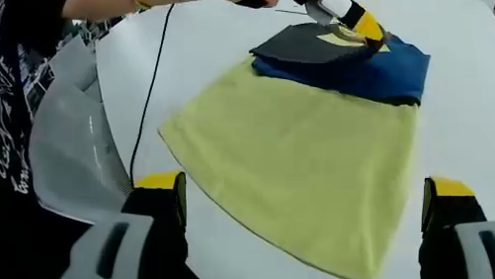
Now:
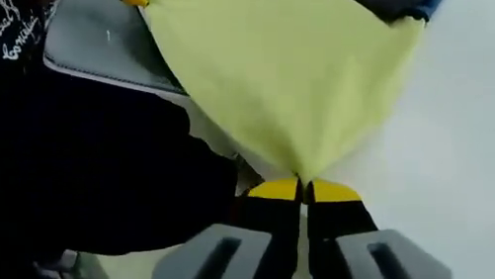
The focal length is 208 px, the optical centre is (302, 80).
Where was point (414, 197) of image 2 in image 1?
out of view
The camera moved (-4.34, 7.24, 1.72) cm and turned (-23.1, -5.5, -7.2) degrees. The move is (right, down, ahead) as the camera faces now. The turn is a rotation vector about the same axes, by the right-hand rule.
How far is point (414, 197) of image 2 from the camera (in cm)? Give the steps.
Match in image 1: out of view, so can't triangulate
Depth ≈ 13.5 cm
